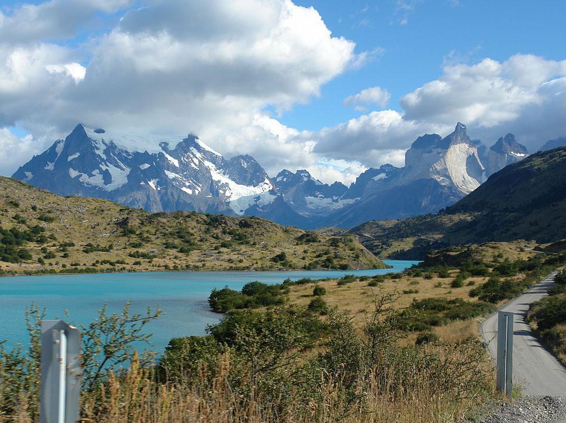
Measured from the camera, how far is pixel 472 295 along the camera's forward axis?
2120 inches

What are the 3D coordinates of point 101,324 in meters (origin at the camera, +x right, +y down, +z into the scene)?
(-2.92, 1.82, 7.36)

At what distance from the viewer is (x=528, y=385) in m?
16.9

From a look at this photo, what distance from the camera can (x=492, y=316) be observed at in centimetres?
3750

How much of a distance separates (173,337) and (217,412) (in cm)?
3419

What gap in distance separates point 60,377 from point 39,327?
4.14m

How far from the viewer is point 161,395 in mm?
7285

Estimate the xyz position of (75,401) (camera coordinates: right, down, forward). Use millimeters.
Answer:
(-1975, 1812, 4355)

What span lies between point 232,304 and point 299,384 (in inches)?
2072

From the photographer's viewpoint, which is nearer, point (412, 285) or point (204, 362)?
point (204, 362)

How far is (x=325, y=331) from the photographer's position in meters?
32.8

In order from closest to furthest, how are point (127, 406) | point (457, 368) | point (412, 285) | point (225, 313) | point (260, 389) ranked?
point (127, 406) < point (260, 389) < point (457, 368) < point (225, 313) < point (412, 285)

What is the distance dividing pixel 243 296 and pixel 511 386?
55.4 m

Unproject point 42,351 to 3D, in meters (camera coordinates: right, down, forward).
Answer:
(-2.25, 1.31, 4.27)

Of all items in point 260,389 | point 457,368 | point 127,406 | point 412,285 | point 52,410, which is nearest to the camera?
point 52,410

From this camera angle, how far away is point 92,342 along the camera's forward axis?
7246 millimetres

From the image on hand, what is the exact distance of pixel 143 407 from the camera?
21.5ft

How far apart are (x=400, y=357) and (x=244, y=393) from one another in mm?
5787

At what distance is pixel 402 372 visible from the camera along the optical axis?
11.4 m

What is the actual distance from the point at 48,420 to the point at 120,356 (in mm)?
3028

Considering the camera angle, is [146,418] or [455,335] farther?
[455,335]

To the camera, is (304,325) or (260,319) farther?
(304,325)

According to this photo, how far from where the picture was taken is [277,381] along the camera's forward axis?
28.4 ft
